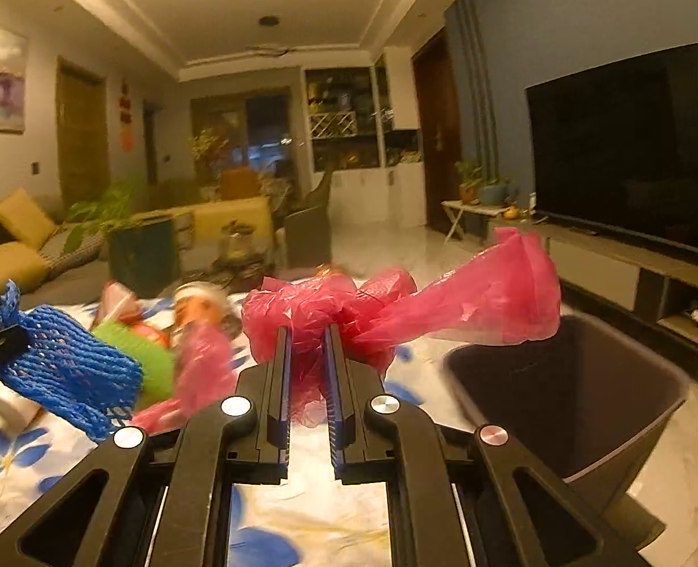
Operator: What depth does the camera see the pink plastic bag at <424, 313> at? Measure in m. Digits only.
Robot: 0.13
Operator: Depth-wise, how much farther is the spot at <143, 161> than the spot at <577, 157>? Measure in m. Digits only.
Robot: 2.15
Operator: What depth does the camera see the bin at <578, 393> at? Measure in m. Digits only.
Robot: 0.36
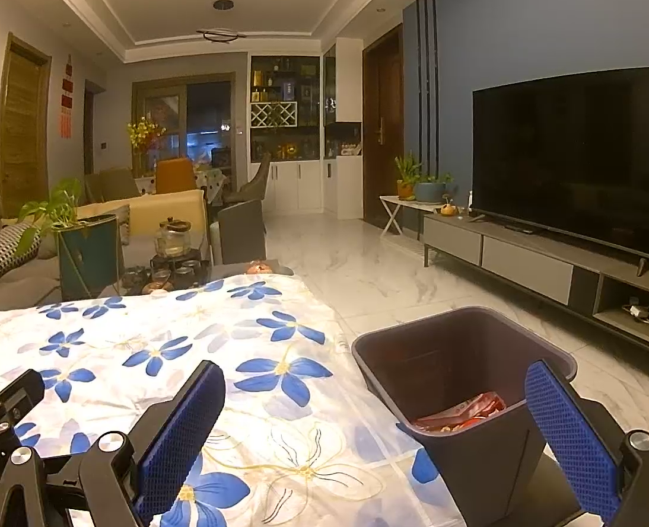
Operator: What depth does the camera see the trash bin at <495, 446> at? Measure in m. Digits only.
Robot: 0.31
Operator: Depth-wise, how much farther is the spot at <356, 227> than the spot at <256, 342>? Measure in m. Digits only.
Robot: 3.56
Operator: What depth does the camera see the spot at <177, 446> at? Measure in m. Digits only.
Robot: 0.08
